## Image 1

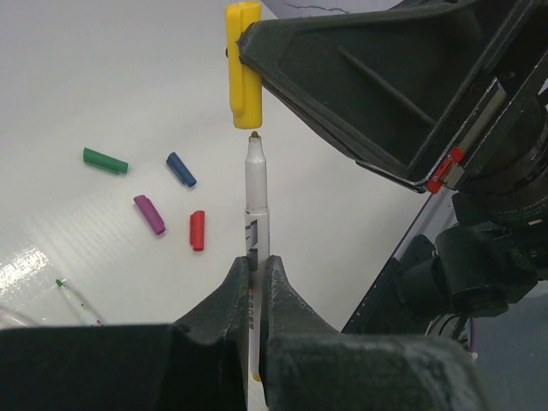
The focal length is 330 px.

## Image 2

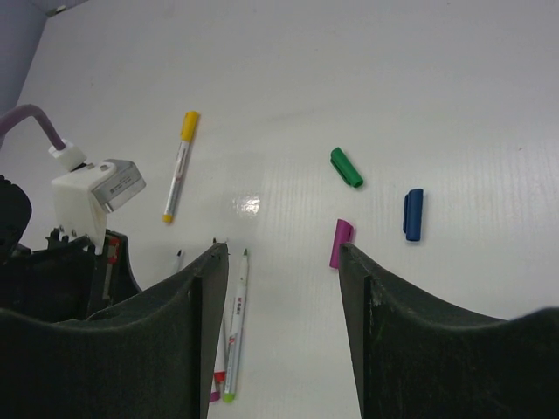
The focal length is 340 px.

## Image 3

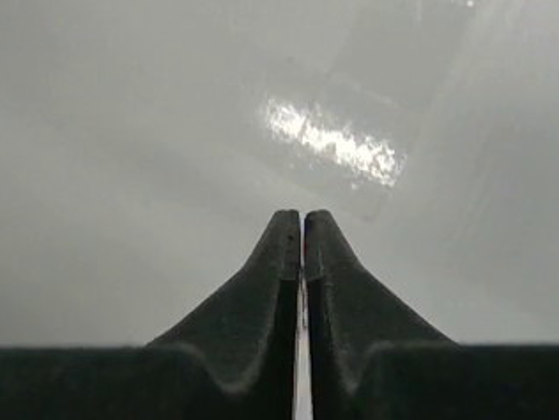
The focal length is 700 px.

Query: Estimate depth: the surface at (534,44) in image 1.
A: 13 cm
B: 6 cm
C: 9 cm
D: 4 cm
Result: A: 13 cm
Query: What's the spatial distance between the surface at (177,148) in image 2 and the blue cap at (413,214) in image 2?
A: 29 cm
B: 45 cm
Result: A: 29 cm
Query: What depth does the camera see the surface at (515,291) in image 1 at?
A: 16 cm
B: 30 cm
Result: B: 30 cm
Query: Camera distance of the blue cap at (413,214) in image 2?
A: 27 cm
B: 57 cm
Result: A: 27 cm
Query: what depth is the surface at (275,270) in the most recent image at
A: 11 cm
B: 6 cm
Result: A: 11 cm
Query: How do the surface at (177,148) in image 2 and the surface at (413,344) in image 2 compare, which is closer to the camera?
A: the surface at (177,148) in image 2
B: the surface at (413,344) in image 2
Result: B: the surface at (413,344) in image 2
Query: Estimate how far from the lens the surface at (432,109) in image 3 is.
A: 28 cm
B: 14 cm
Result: A: 28 cm
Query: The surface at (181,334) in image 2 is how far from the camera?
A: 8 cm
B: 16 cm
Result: A: 8 cm
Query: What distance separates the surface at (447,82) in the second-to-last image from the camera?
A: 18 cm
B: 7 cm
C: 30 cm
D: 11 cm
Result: C: 30 cm
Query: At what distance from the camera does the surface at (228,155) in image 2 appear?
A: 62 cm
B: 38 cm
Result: B: 38 cm
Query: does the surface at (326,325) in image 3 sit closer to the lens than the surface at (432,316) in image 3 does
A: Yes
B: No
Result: A: Yes
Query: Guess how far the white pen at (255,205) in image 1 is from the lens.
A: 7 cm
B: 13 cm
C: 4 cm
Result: B: 13 cm
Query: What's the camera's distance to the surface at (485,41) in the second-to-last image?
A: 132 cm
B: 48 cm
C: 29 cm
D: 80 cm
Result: C: 29 cm
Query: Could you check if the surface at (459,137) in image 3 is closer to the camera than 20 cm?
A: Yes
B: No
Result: B: No
